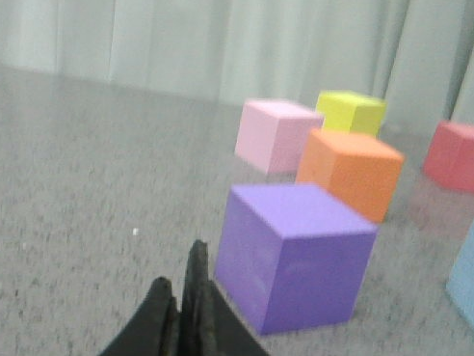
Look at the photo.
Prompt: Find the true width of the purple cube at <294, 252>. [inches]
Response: That'd be about 3.2 inches.

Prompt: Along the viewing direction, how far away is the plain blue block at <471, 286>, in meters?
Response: The depth is 0.293 meters.

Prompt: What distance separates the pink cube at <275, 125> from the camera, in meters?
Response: It's 0.469 meters away.

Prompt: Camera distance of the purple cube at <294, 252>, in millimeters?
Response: Estimated at 233 millimeters.

